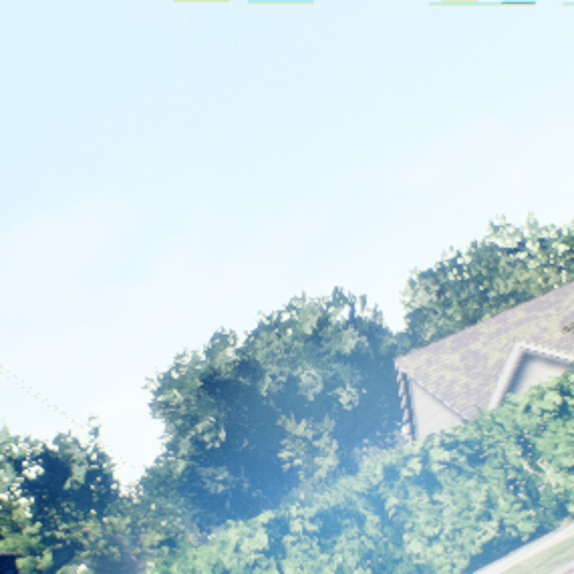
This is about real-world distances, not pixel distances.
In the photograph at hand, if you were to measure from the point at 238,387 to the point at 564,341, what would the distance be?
3828cm

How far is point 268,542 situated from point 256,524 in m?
0.47

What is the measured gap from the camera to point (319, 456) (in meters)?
36.7

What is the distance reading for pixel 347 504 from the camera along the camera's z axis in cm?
1335

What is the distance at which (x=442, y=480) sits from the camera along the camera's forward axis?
45.0 ft

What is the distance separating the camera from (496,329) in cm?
3051

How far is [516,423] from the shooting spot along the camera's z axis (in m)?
14.4

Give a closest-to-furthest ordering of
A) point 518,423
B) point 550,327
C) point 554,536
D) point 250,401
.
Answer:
point 554,536 → point 518,423 → point 550,327 → point 250,401

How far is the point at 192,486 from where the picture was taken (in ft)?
196

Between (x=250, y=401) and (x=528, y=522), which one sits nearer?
(x=528, y=522)

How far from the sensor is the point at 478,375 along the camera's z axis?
27134 mm

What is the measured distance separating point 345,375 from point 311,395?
585cm

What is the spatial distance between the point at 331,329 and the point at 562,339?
51.6m

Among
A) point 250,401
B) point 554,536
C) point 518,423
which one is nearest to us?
point 554,536

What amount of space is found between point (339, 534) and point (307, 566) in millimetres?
1001

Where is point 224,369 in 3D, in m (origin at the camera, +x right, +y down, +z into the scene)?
(-5.94, 8.46, 62.88)

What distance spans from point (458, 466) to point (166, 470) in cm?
5041

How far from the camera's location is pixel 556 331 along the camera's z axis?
2863 centimetres

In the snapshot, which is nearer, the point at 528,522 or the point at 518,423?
the point at 528,522

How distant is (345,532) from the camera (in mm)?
13201

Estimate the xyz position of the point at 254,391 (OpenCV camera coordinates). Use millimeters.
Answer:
(-3222, 11211, 66173)

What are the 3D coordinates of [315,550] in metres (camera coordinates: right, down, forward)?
(0.60, 5.65, 12.90)

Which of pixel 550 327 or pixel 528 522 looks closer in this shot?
pixel 528 522
